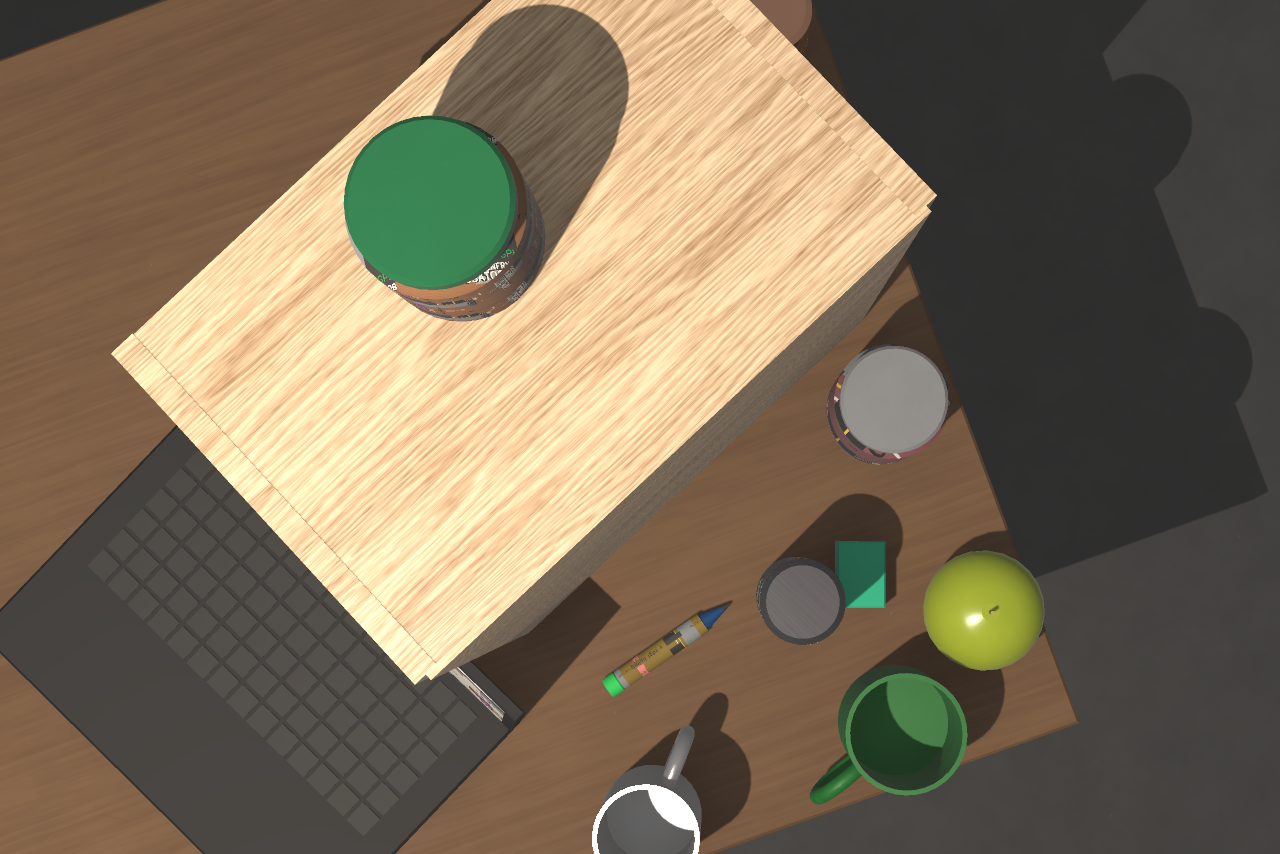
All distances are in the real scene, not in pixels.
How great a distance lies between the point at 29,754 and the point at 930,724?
0.614m

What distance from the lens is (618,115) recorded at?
95.5 centimetres

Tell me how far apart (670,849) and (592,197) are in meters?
0.598

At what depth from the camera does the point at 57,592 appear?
142.4 centimetres

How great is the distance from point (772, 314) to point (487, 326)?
0.130 metres

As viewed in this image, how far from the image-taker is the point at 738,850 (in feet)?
7.018

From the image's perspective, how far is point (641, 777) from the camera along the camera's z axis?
1.340 meters

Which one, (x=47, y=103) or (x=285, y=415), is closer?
(x=285, y=415)

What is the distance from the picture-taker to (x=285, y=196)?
3.148ft

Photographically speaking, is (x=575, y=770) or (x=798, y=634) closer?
(x=798, y=634)

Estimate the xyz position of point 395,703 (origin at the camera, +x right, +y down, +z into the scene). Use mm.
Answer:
(-165, 186, 1410)

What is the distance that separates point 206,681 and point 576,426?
56.5 centimetres

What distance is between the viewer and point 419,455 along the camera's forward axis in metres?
0.951

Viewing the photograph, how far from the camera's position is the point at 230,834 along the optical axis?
141.1cm

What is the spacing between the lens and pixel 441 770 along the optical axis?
55.40 inches

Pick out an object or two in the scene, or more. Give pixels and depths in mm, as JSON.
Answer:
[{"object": "mug", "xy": [896, 734], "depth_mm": 1404}, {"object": "laptop", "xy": [239, 675], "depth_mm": 1416}]

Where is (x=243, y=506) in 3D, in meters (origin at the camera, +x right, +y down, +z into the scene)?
(-0.270, 0.054, 1.421)

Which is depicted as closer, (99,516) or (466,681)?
(466,681)
